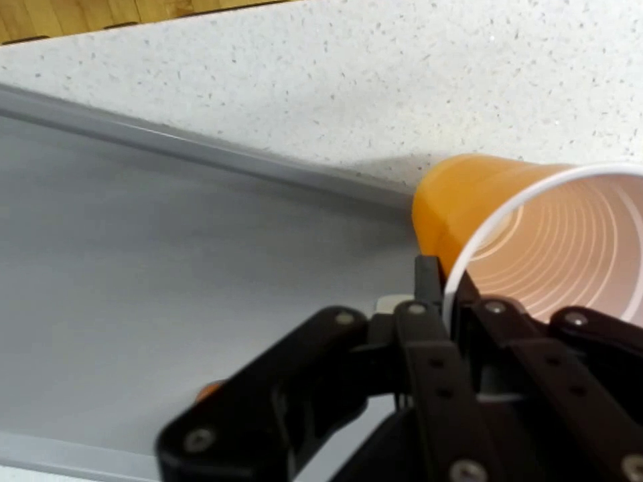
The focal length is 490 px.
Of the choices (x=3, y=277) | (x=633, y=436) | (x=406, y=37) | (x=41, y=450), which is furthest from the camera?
(x=41, y=450)

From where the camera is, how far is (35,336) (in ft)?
1.184

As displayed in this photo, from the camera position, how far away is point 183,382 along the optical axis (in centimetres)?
37.7

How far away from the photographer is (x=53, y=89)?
28.2 cm

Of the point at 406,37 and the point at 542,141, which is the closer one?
the point at 406,37

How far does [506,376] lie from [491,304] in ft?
0.088

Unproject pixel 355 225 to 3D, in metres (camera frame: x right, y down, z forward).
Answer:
(0.022, -0.010, 0.311)

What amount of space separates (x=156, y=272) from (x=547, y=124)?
263 mm

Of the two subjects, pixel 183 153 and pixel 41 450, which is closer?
pixel 183 153

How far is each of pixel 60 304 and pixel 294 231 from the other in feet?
0.568

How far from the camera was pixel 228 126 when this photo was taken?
287 mm

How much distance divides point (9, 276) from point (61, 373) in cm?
8.6

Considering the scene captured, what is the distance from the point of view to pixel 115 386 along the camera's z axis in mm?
380

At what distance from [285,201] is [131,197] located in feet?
0.312

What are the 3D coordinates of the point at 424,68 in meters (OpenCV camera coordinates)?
(0.057, -0.096, 0.267)

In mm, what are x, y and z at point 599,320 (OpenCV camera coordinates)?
(68, 20, 117)

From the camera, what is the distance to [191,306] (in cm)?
34.5

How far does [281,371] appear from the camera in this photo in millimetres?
103

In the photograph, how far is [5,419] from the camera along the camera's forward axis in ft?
1.314

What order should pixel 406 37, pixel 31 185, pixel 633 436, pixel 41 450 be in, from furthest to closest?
pixel 41 450 → pixel 31 185 → pixel 406 37 → pixel 633 436

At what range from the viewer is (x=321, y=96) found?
0.277 meters

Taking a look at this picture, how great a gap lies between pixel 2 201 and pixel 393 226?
24.4cm

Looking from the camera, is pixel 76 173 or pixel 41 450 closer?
pixel 76 173
